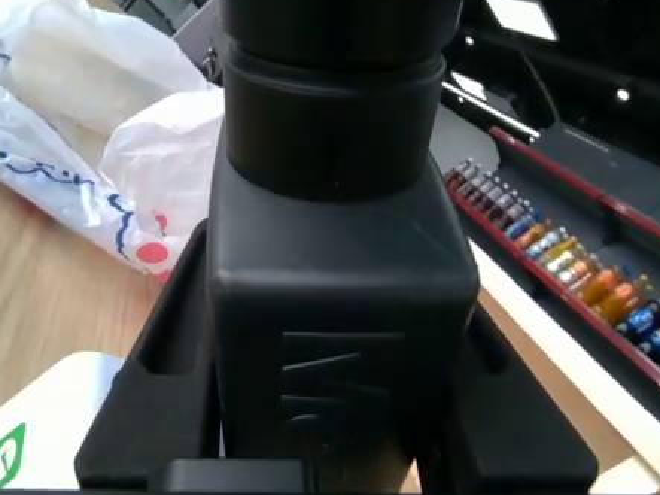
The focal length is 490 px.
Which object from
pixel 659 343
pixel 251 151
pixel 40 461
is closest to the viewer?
pixel 251 151

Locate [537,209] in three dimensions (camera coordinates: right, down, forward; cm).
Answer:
(91.7, -17.0, 228.9)

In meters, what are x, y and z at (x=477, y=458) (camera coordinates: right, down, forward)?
(0.020, 0.030, 0.071)

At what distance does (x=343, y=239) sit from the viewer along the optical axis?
7.0 centimetres

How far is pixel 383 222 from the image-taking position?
0.239 feet

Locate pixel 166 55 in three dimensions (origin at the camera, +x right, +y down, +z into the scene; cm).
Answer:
(-14.7, -17.2, 42.0)

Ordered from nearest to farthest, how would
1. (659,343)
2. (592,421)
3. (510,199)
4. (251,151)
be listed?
(251,151) < (592,421) < (659,343) < (510,199)

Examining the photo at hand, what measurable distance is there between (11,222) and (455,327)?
260 mm

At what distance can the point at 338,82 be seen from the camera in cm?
6.3

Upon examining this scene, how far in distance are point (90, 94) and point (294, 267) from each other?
40.0 cm

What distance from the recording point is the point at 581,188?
2127 millimetres

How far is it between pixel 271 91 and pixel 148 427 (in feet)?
0.165

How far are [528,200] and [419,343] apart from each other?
2459 mm

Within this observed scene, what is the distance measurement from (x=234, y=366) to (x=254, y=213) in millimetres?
23

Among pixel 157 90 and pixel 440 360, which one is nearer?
pixel 440 360

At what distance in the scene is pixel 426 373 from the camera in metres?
0.075

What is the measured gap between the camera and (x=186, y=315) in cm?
8.8

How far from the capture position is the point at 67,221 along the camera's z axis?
0.817 ft

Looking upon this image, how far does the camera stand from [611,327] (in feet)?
5.980

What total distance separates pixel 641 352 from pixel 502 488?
1.982 metres

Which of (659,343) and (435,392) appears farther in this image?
(659,343)

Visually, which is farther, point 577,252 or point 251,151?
point 577,252

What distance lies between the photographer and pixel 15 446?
13.0 centimetres
